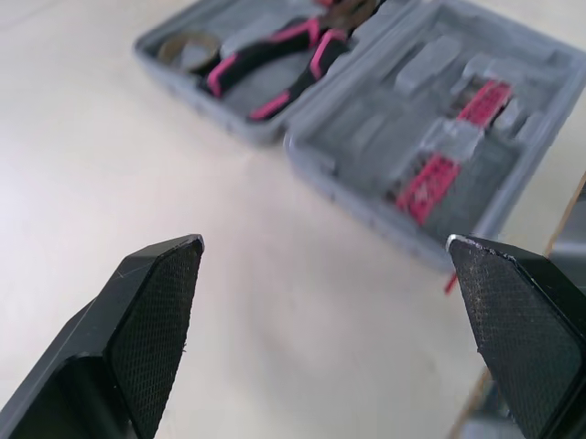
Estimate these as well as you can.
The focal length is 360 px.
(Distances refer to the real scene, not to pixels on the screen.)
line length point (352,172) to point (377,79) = 7.2 cm.
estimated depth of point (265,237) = 18.7 cm.
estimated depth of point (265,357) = 15.9 cm.
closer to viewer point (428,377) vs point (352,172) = Point (428,377).
